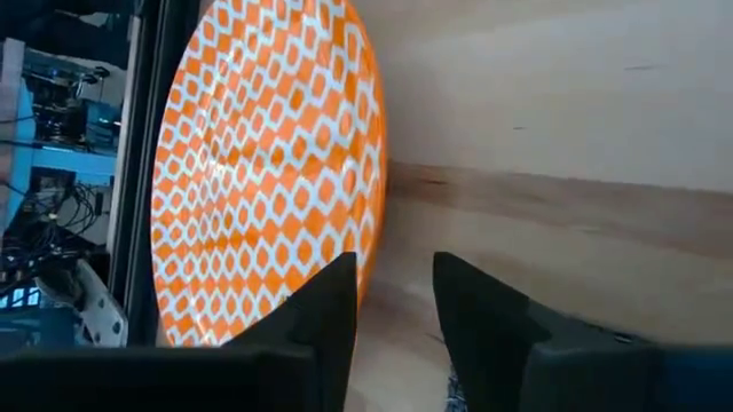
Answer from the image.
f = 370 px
[request] Report the point-to-point distance between the spot at pixel column 708, row 50 and the plate at pixel column 269, row 172. Tell me briefly.
[reply] Approximately 165 millimetres.
[request] 350 millimetres — is the plate at pixel column 269, row 172 closer than that to the camera? Return a boolean.
[reply] true
[request] Is it the spot at pixel column 202, row 92 or the spot at pixel column 312, row 69 that's closer to the camera? Tell me briefly.
[reply] Going with the spot at pixel column 312, row 69.
[request] Tell me how far into the scene the spot at pixel column 353, row 65 sits, measured from the camera. Tell me briefly.
[reply] Close to 142 millimetres.
[request] Compare the depth of the spot at pixel column 205, row 286 and the spot at pixel column 443, row 389; which is closer to the camera? Tell me briefly.
[reply] The spot at pixel column 443, row 389 is closer.
[request] So how much further back is the spot at pixel column 487, row 102 than the spot at pixel column 708, row 50, then? Tell me briefly.
[reply] It's 35 millimetres farther away.
[request] How far from the spot at pixel column 353, row 65 is the spot at pixel column 487, row 102? Tell me briefly.
[reply] I get 55 millimetres.
